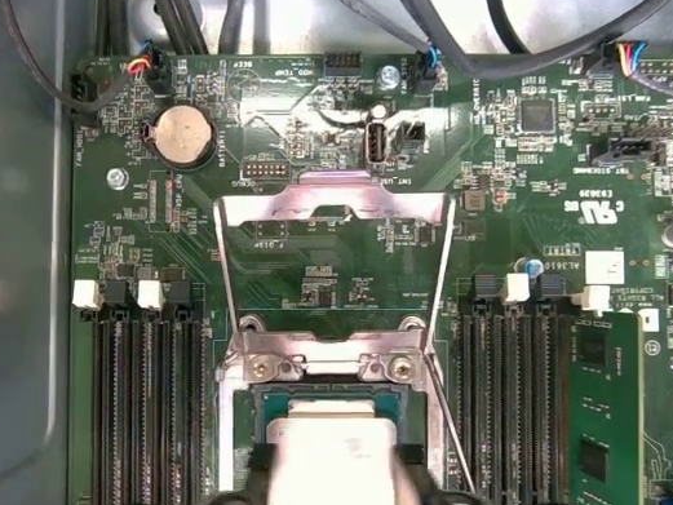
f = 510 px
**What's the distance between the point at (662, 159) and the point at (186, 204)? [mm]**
Close to 164 mm.

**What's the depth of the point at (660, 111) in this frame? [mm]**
Roughly 185 mm from the viewpoint.

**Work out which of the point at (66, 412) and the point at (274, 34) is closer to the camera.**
Closer: the point at (66, 412)

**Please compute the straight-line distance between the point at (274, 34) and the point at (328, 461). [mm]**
approx 155 mm

